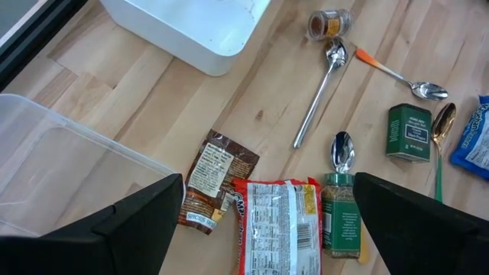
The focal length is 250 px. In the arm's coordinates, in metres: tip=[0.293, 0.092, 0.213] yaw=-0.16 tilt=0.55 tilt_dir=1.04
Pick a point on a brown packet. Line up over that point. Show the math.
Brown packet: at (225, 161)
Going straight down, the gripper lands at: (219, 181)
Offset right in the image ≈ 0.008 m
Offset up in the image ≈ 0.027 m
Image right, in the arm's axes = (cos(yaw), sin(yaw)) = (cos(-0.16), sin(-0.16)) = (0.987, -0.159)
Image up, in the arm's axes = (-sin(yaw), cos(yaw)) = (0.159, 0.987)
Move = offset right * image right + offset up * image up = 0.008 * (0.987, -0.159) + 0.027 * (0.159, 0.987) = (0.012, 0.025) m
Goal = tip + move = (0.293, 0.092) + (0.012, 0.025) = (0.305, 0.117) m
Length of the move = sqrt(0.012^2 + 0.025^2) = 0.028 m
Lined up already (within 0.02 m)? 0.028 >= 0.02, so no
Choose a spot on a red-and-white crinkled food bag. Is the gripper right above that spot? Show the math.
Red-and-white crinkled food bag: at (277, 205)
Going straight down, the gripper lands at: (219, 181)
Offset right in the image ≈ 0.072 m
Offset up in the image ≈ -0.029 m
Image right, in the arm's axes = (cos(yaw), sin(yaw)) = (cos(-0.16), sin(-0.16)) = (0.987, -0.159)
Image up, in the arm's axes = (-sin(yaw), cos(yaw)) = (0.159, 0.987)
Move = offset right * image right + offset up * image up = 0.072 * (0.987, -0.159) + (-0.029) * (0.159, 0.987) = (0.066, -0.040) m
Goal = tip + move = (0.293, 0.092) + (0.066, -0.040) = (0.359, 0.052) m
Length of the move = sqrt(0.066^2 + (-0.040)^2) = 0.077 m
Lined up (within 0.02 m)? 0.077 >= 0.02, so no
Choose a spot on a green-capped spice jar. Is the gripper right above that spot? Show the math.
Green-capped spice jar: at (341, 222)
Going straight down, the gripper lands at: (219, 181)
Offset right in the image ≈ 0.154 m
Offset up in the image ≈ -0.052 m
Image right, in the arm's axes = (cos(yaw), sin(yaw)) = (cos(-0.16), sin(-0.16)) = (0.987, -0.159)
Image up, in the arm's axes = (-sin(yaw), cos(yaw)) = (0.159, 0.987)
Move = offset right * image right + offset up * image up = 0.154 * (0.987, -0.159) + (-0.052) * (0.159, 0.987) = (0.144, -0.076) m
Goal = tip + move = (0.293, 0.092) + (0.144, -0.076) = (0.437, 0.016) m
Length of the move = sqrt(0.144^2 + (-0.076)^2) = 0.163 m
Lined up (within 0.02 m)? 0.163 >= 0.02, so no
